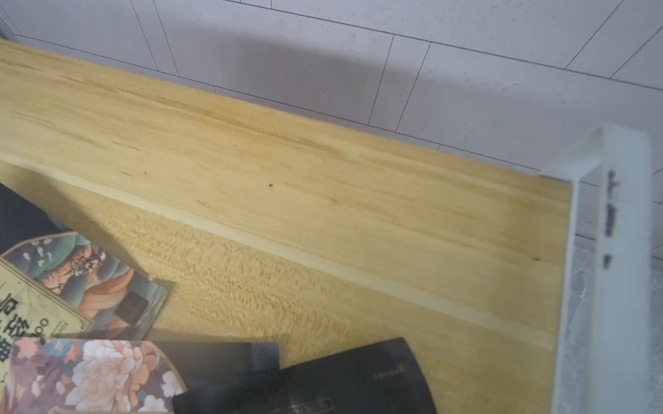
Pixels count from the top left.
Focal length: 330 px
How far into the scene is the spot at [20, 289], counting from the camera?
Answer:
It's about 0.092 metres away.
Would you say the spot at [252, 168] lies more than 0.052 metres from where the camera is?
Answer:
Yes.
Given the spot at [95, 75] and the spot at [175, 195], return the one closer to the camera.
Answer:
The spot at [175, 195] sits closer.
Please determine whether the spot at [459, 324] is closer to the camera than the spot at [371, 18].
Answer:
Yes.
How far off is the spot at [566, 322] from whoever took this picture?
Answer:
Somewhere near 0.120 metres.
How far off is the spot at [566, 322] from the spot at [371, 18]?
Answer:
I get 0.332 metres.
